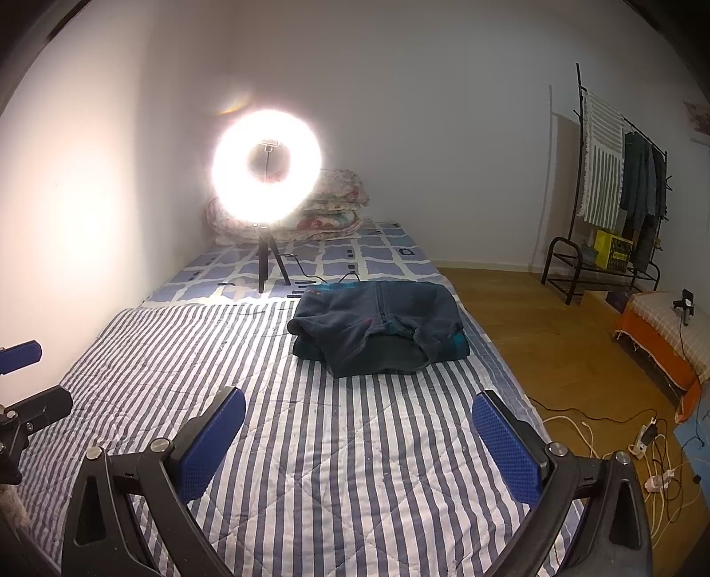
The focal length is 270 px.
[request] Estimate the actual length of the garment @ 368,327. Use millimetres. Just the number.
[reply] 306
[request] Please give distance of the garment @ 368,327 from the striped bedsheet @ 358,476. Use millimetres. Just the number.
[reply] 244
